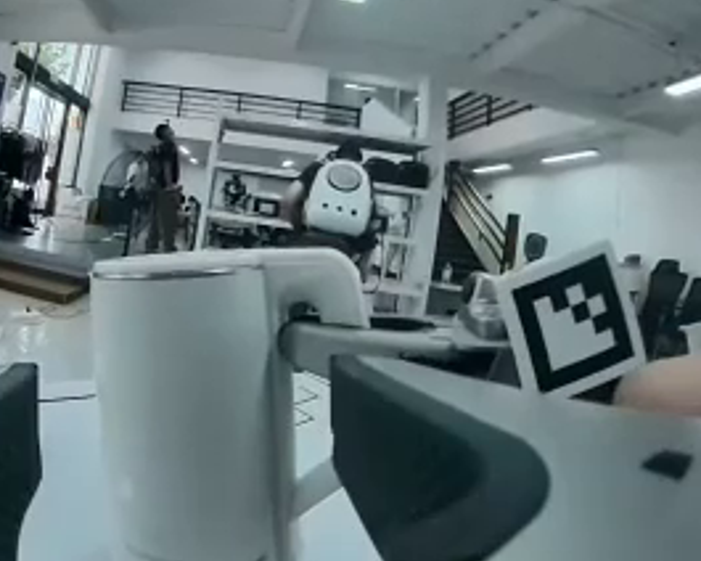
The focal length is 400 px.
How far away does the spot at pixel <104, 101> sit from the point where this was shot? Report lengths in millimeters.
3846 mm
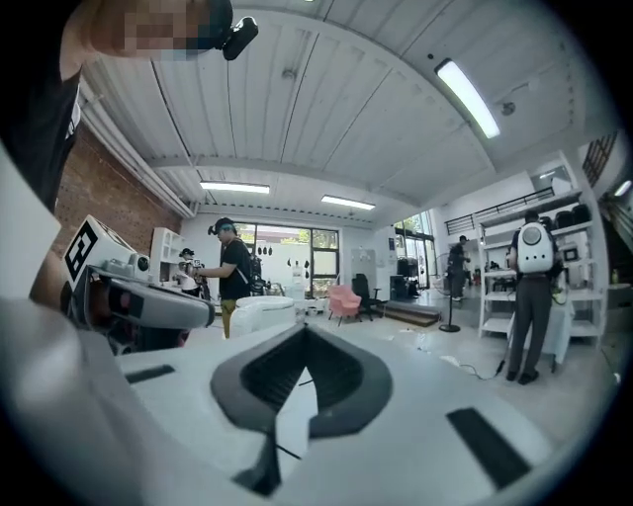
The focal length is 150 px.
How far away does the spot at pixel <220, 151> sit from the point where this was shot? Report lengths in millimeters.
1814 mm
